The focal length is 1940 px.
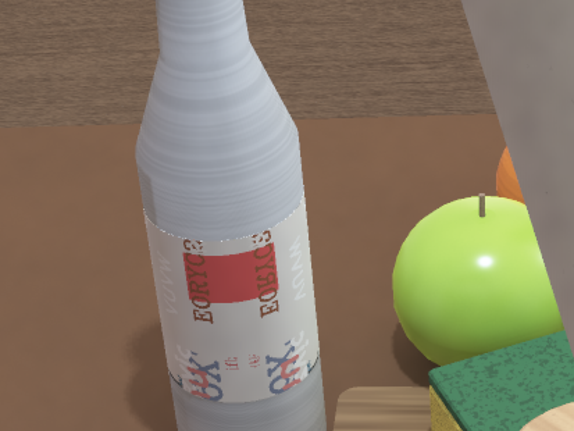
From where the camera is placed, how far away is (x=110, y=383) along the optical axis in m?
0.82

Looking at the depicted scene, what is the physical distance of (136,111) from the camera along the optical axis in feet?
9.19

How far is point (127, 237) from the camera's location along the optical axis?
909mm

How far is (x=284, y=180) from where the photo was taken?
2.282 feet

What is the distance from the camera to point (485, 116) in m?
0.97

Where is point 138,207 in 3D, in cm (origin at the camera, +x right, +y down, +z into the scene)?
(-7.1, -0.4, 92.9)

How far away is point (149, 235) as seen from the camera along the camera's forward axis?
718mm

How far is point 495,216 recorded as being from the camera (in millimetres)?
773

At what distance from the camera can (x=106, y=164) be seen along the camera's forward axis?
964 mm

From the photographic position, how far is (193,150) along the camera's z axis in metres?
0.68
